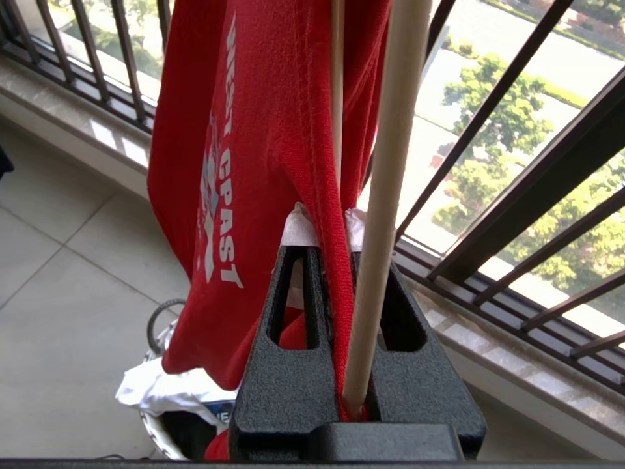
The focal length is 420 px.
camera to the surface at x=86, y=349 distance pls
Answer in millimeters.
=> 1146 millimeters.
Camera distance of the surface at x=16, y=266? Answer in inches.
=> I'd say 48.5 inches.
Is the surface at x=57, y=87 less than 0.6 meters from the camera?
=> nope
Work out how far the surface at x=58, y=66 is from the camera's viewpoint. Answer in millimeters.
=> Somewhere near 1294 millimeters.
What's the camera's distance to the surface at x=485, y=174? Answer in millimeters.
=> Close to 805 millimeters.
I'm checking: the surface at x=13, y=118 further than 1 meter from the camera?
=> yep
